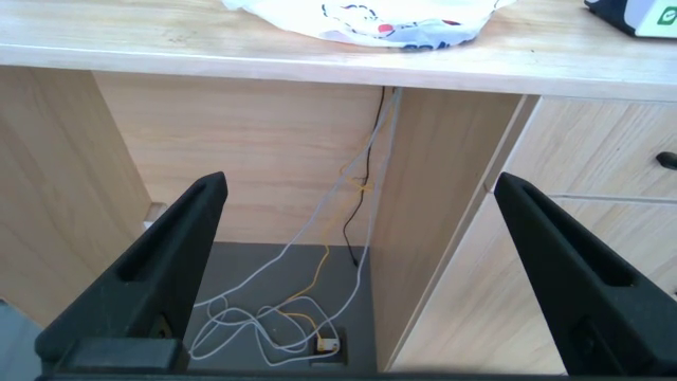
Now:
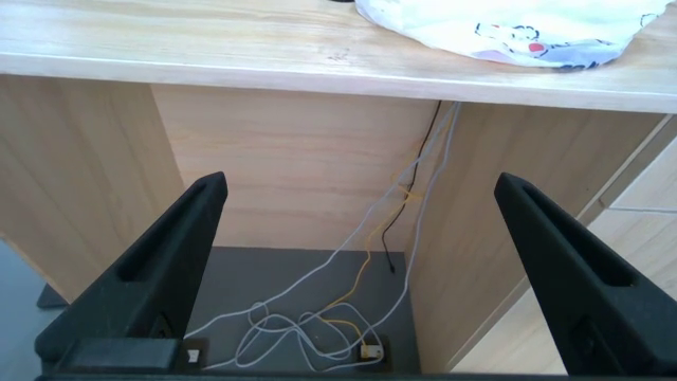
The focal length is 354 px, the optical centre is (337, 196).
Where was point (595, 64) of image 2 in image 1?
[444, 44]
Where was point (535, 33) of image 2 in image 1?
[370, 12]
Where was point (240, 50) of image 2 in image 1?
[81, 32]
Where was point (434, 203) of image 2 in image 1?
[385, 196]
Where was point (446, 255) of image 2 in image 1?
[392, 247]
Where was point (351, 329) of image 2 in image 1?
[308, 322]
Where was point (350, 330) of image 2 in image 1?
[307, 323]
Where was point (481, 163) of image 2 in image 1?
[415, 153]
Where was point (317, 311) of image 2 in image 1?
[277, 305]
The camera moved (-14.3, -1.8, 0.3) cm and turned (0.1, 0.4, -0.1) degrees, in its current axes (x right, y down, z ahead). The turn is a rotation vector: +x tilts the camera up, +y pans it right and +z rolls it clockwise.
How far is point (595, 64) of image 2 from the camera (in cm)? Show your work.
Match in image 1: (444, 44)
Lens distortion: small
Without the rotation = (444, 44) rotated by (-0.1, -0.4, 0.1) degrees = (441, 45)
Shift in x = 441 - 595 = -154 px
Pixels from centre = 441 - 337 = 104 px
Depth = (focal length · move right - pixels from centre · move ahead) / shift = (354 · (-14.3) - 104 · 0.3) / (-154) = (-5062.2 - 31.2) / (-154) = -5093.4 / (-154) = 33.1 cm
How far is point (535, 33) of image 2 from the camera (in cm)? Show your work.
Match in image 1: (370, 12)
Lens distortion: small
Without the rotation = (370, 12) rotated by (-0.1, -0.4, 0.1) degrees = (368, 13)
Shift in x = 368 - 535 = -167 px
Pixels from centre = 368 - 337 = 31 px
Depth = (focal length · move right - pixels from centre · move ahead) / shift = (354 · (-14.3) - 31 · 0.3) / (-167) = (-5062.2 - 9.3) / (-167) = -5071.5 / (-167) = 30.4 cm
